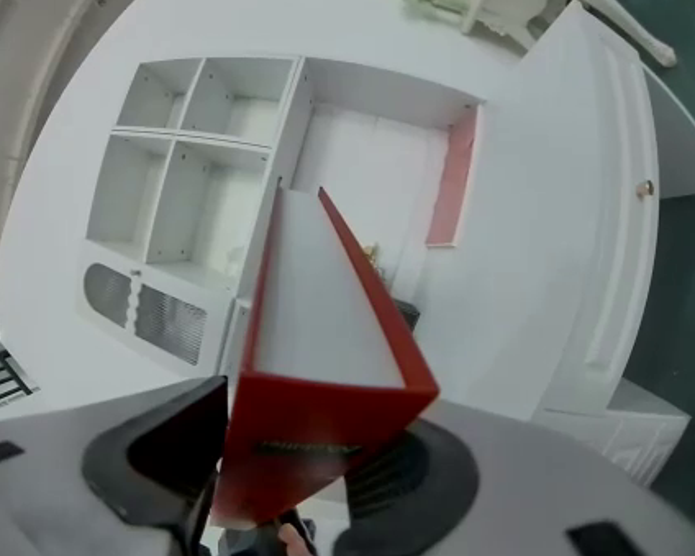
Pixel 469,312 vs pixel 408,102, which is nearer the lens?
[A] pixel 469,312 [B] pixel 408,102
[A]
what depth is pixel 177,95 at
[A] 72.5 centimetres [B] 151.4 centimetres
[A]
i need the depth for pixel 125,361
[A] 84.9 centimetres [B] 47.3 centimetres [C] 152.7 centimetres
[A]
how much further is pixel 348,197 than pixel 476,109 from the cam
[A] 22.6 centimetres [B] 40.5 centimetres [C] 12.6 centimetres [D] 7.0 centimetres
[A]
